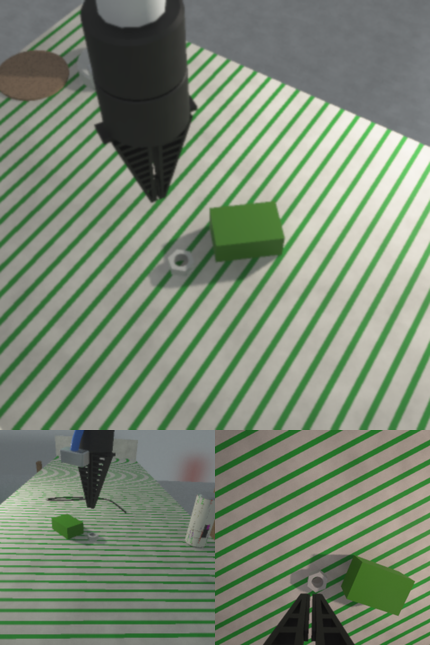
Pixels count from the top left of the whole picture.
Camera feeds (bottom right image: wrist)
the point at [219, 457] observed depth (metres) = 0.177
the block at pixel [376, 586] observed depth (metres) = 0.184
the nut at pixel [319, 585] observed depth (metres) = 0.205
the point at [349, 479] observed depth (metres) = 0.195
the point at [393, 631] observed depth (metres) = 0.236
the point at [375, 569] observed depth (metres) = 0.181
